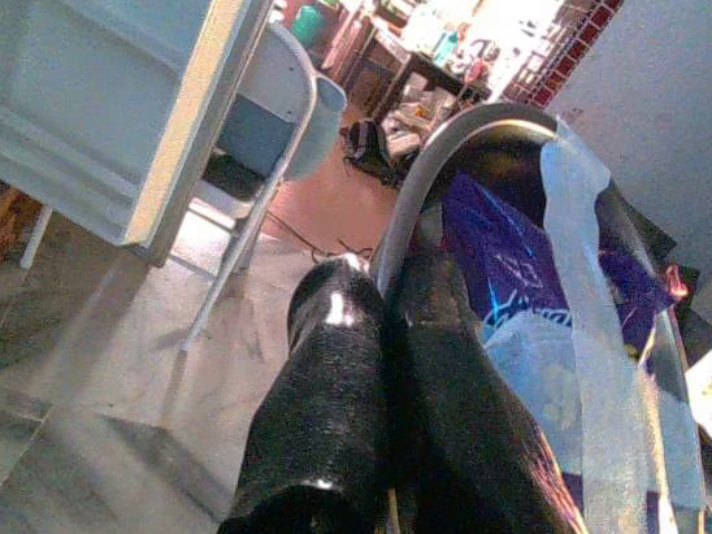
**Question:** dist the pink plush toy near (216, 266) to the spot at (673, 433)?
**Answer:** no pink plush toy in this image

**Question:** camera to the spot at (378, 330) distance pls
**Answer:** 3.0 in

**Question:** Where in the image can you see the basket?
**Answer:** (541, 264)

